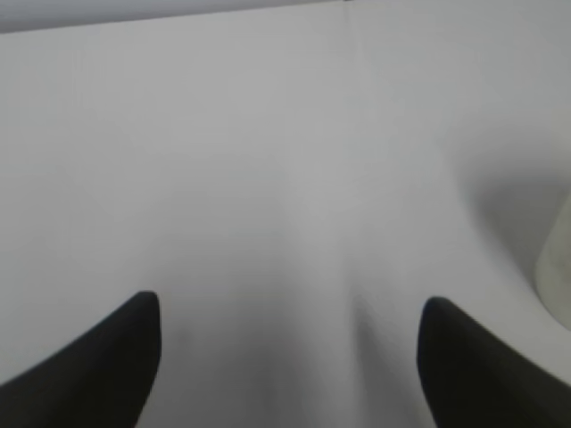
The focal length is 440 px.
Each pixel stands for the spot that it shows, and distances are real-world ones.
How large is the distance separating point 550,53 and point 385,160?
16.4 cm

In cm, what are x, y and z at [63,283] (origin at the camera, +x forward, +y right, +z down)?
(21.7, -10.8, 4.1)

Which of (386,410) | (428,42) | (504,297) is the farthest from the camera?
(428,42)

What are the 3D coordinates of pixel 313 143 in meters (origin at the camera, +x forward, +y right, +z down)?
(0.271, 0.017, -0.035)

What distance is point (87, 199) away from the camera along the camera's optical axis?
0.25m

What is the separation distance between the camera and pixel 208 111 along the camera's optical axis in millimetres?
296

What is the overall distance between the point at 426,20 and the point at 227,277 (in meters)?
0.27

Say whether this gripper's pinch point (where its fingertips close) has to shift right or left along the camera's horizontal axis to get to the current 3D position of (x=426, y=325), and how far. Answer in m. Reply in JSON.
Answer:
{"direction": "right", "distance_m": 0.034}

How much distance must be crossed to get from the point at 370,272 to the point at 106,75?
0.25 m

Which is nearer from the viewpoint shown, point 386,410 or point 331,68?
point 386,410

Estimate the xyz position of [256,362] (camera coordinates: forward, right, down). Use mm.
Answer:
(187, -12, 69)

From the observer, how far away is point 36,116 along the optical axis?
0.30 metres

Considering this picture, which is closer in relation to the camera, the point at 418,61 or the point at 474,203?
the point at 474,203

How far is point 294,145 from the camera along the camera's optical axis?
0.27 metres

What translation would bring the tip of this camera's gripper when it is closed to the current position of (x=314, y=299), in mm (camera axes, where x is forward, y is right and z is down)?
(83, 11, 14)

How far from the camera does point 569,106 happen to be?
0.910 ft

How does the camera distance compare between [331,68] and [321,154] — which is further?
[331,68]

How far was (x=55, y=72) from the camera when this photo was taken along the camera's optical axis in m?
0.34

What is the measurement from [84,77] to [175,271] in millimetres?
196

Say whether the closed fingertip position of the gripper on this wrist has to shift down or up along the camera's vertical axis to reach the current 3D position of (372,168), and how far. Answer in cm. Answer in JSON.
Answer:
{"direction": "up", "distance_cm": 4.9}

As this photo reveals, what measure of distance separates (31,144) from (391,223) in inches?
9.06

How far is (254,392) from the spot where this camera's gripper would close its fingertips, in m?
0.08

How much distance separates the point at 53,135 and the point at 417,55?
0.26 meters

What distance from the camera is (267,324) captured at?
0.646ft

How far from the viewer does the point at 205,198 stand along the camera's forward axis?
247 mm

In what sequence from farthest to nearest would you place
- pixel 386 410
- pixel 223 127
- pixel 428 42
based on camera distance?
pixel 428 42 > pixel 223 127 > pixel 386 410

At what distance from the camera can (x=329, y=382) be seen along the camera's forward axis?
7.09 inches
